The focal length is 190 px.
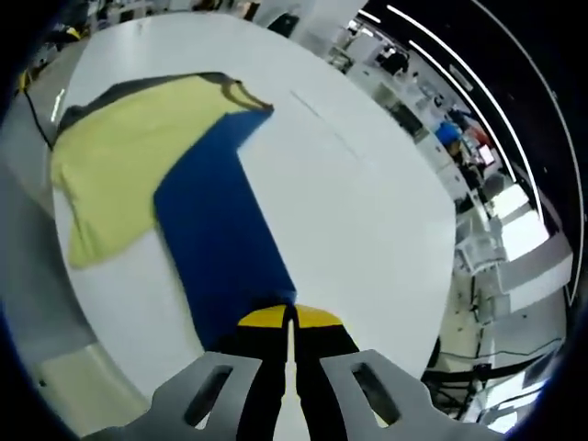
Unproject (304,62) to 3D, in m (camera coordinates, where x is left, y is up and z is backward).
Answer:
(-0.063, 0.707, -0.653)

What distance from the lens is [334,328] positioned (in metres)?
0.078

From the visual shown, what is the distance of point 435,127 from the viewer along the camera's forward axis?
1.538m

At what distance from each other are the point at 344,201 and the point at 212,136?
0.809 feet

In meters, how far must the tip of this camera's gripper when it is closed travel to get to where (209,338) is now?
0.120

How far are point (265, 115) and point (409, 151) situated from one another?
2.128ft

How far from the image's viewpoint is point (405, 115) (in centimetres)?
232.1

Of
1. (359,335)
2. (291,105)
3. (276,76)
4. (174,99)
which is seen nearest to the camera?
(359,335)

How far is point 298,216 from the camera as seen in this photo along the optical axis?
0.911 feet

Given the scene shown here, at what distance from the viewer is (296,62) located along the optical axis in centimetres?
60.3

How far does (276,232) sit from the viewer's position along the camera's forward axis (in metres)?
0.252

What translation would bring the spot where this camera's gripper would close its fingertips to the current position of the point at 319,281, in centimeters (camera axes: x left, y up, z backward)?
(-2.7, -2.5, -12.1)

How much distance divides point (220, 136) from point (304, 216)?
17.7 cm

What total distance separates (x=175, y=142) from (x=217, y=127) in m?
0.073

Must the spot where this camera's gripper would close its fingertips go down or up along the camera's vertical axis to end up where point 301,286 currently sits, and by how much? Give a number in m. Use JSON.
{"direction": "down", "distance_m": 0.027}

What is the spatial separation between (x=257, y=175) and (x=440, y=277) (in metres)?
0.529

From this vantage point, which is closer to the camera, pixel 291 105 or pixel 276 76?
pixel 291 105

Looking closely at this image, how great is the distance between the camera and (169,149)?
0.226 metres

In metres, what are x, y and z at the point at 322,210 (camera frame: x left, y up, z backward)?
(-0.051, 0.016, -0.303)

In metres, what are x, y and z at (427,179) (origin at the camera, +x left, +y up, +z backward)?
(-0.562, 0.169, -0.643)

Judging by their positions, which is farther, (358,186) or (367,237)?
(358,186)

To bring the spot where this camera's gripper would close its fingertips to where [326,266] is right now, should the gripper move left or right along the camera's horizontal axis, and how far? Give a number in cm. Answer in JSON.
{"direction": "right", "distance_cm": 3.9}

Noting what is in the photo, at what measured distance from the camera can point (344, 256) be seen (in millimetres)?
284

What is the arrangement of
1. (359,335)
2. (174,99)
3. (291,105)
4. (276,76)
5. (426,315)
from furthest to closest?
1. (276,76)
2. (291,105)
3. (426,315)
4. (174,99)
5. (359,335)

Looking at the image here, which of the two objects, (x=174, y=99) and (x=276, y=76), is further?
(x=276, y=76)

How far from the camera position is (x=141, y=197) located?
7.25 inches

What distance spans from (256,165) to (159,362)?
0.291 meters
